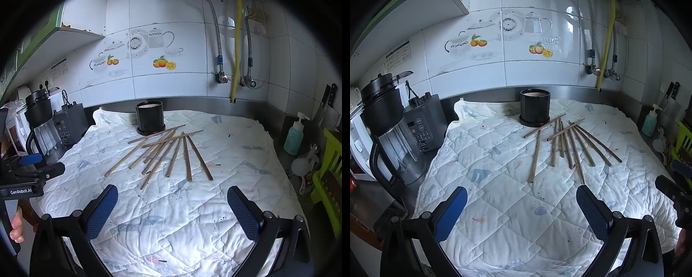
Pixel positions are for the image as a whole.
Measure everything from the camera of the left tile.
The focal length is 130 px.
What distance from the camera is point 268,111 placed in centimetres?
49.4

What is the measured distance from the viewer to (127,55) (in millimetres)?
458

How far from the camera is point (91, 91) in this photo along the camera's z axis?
553 millimetres

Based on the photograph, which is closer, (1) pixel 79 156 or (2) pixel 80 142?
(1) pixel 79 156

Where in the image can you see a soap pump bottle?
(294,136)

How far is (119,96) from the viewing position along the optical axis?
0.572 m

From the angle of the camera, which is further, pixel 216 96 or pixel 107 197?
pixel 216 96

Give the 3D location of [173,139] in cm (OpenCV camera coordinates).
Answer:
(0.6, -2.6, 45.0)

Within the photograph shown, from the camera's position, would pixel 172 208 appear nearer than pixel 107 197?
No

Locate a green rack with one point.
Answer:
(318,181)

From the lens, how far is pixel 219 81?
495mm

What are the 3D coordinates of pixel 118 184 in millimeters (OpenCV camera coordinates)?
(-127, 90, 288)

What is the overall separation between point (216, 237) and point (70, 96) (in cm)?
90.5

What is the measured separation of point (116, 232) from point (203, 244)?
0.154 meters

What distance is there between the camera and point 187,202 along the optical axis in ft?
0.795

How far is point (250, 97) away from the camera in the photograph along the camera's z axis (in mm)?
523

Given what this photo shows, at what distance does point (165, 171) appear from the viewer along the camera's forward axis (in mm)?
326

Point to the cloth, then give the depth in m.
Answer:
[192, 224], 0.202 m

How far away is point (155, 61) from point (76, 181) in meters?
0.541
